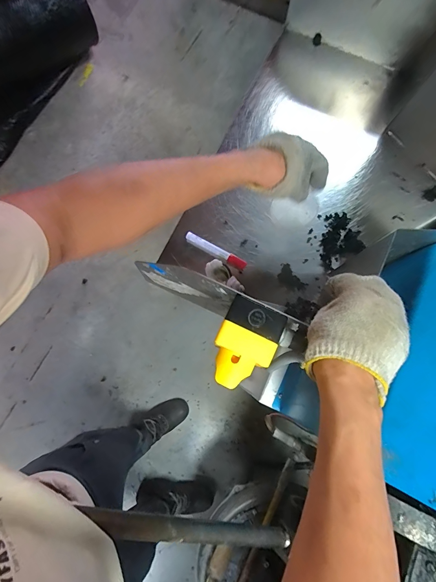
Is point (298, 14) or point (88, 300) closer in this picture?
point (298, 14)

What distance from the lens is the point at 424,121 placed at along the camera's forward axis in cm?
66.5

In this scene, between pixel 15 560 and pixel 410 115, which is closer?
pixel 15 560

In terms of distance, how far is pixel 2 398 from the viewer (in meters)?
1.368

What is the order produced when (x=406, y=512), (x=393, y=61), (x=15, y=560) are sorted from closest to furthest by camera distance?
(x=15, y=560), (x=406, y=512), (x=393, y=61)

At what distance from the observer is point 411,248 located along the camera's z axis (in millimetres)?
472

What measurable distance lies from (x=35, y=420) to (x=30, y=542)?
136.4 centimetres

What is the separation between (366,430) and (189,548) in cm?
142.1

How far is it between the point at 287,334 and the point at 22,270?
0.962ft

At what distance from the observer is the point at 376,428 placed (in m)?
0.276

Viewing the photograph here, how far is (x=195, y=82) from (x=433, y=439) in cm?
208.5

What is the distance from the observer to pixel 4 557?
19.6 cm

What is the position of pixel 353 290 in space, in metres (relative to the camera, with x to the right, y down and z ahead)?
(0.144, -0.001, 0.322)

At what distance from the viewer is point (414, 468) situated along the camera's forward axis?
346 millimetres

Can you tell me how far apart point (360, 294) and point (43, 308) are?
1.515 meters

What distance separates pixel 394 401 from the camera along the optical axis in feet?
1.279

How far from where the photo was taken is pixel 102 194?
310 mm

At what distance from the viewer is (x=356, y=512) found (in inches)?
9.07

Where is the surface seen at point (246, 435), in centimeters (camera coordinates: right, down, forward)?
(12.9, 66.1, 138.6)

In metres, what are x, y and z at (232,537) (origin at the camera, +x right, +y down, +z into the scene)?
(0.022, 0.371, 0.456)

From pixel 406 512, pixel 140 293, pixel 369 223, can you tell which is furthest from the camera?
pixel 140 293

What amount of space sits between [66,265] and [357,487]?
1547 mm

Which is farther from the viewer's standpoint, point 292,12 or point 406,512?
point 292,12
